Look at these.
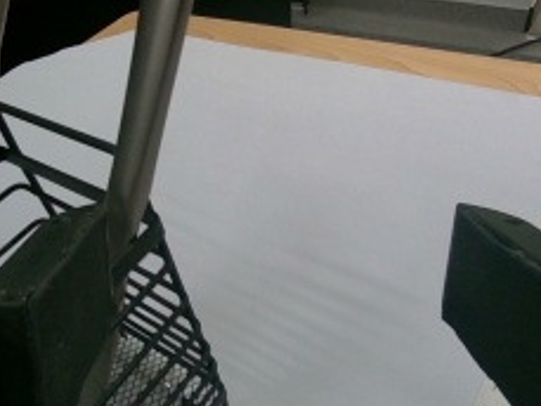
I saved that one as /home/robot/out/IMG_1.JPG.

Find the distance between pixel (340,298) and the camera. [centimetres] 26.6 centimetres
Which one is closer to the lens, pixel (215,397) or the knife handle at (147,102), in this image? the knife handle at (147,102)
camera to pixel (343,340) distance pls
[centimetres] 24.9 centimetres
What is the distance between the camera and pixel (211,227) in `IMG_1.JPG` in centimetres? 31.4 centimetres
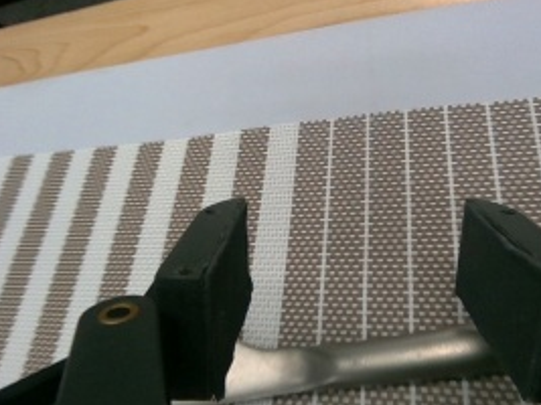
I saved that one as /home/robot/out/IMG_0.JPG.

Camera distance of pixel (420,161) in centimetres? 13.5 centimetres
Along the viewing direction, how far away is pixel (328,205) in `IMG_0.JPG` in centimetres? 14.1 centimetres
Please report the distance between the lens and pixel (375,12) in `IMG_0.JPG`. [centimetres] 19.9 centimetres
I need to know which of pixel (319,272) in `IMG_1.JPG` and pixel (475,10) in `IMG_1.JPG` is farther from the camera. pixel (475,10) in `IMG_1.JPG`
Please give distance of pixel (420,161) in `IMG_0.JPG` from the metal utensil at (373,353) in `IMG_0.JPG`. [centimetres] 6.1 centimetres
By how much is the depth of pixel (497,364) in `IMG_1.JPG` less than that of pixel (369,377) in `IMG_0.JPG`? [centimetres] 2.2 centimetres
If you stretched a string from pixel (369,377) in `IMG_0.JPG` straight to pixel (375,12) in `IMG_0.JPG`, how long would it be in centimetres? 16.1 centimetres
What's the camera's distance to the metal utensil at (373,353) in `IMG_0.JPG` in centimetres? 11.3 centimetres
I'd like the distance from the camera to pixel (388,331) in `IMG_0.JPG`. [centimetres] 11.7 centimetres
